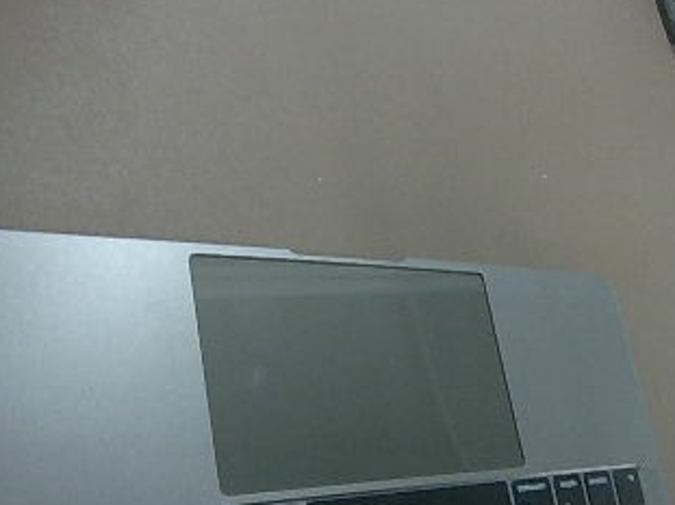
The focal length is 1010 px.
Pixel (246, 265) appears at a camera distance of 37 cm.
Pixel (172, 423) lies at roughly 33 cm from the camera.
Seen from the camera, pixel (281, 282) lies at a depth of 37 cm.
